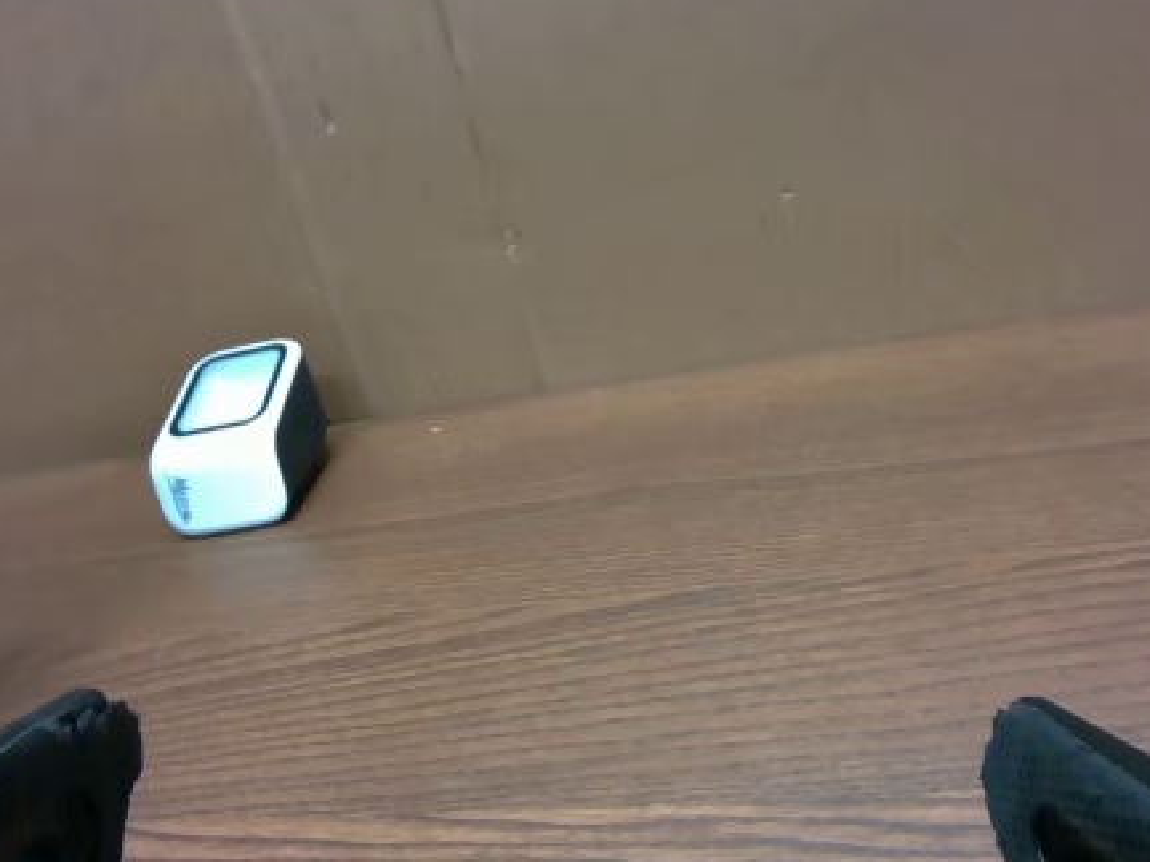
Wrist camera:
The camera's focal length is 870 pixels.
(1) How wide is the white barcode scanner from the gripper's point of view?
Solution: approximately 11.8 centimetres
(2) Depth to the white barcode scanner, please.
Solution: approximately 55.0 centimetres
